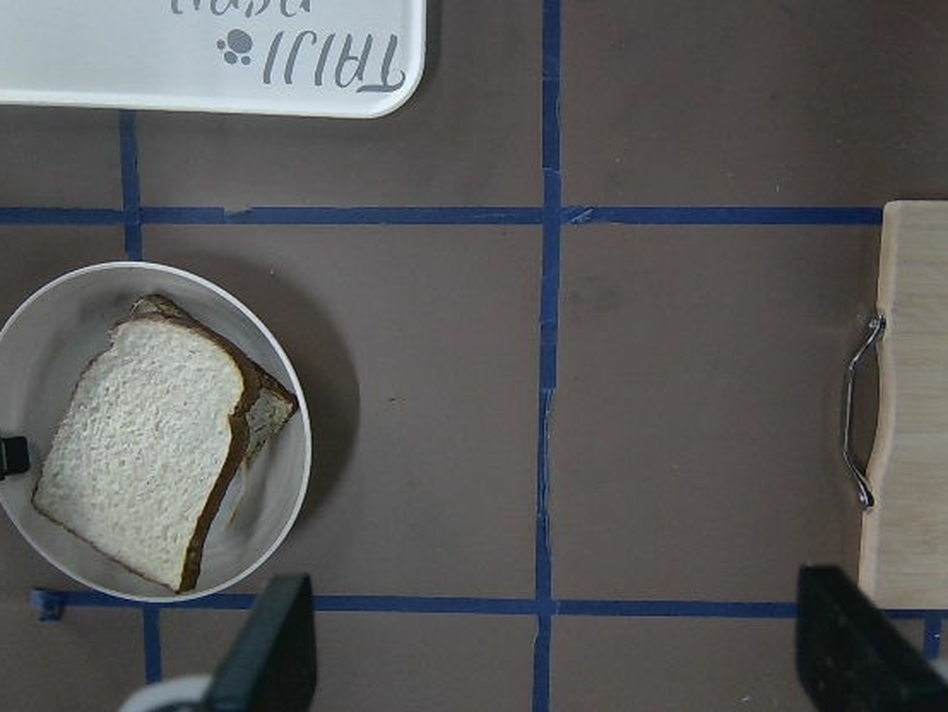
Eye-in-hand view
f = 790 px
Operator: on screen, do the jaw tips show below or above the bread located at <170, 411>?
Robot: below
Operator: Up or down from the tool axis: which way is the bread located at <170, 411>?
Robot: down
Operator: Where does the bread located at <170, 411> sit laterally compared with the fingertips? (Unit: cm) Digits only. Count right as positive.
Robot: -19.5
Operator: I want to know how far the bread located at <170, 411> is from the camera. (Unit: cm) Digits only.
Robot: 44.7
